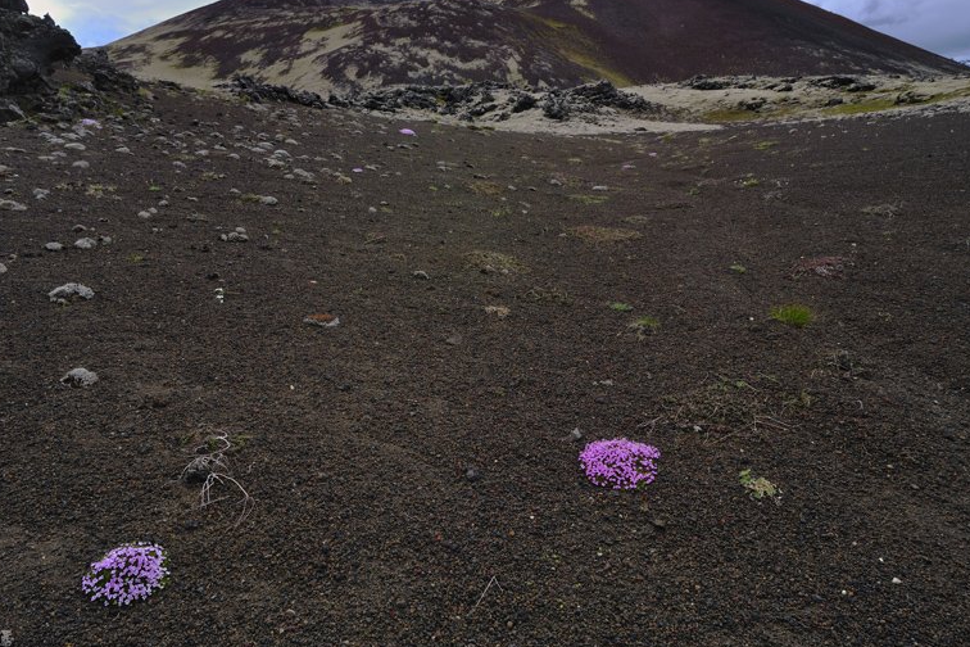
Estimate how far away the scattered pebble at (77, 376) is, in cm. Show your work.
Edge pixels: (60, 380), (98, 379)
Actual size ≈ 31.7 cm
Apparent size = √((98 − 60)² + (380 − 379)²) = 38 px
Focal length ≈ 480 px
Depth = focal length × actual size / apparent size = 480 × 31.7 / 38 = 400.4 cm
